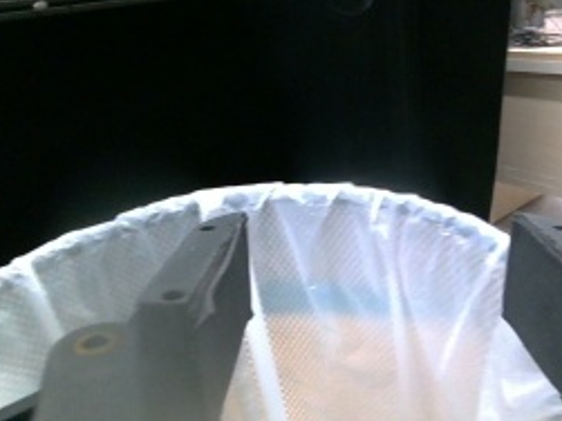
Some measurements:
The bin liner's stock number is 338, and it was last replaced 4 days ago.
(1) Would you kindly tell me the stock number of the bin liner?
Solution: The bin liner's stock number is 338.
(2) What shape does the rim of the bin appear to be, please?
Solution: Rounded, like a curved arc
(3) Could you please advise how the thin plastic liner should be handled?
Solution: Gently, to avoid tearing it
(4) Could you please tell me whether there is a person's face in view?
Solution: No, there is no person's face in view.
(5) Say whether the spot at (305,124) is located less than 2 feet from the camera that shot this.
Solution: No.
